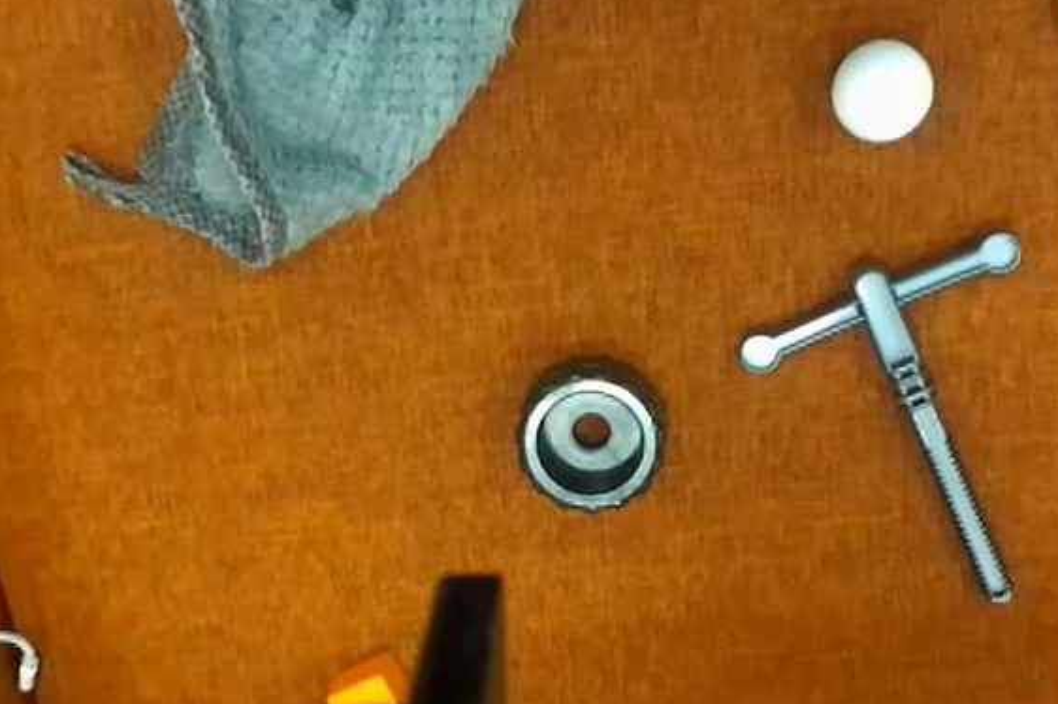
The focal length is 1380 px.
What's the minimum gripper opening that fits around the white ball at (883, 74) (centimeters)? 3.6 cm.
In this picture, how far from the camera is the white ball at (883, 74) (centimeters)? 49.8 cm.
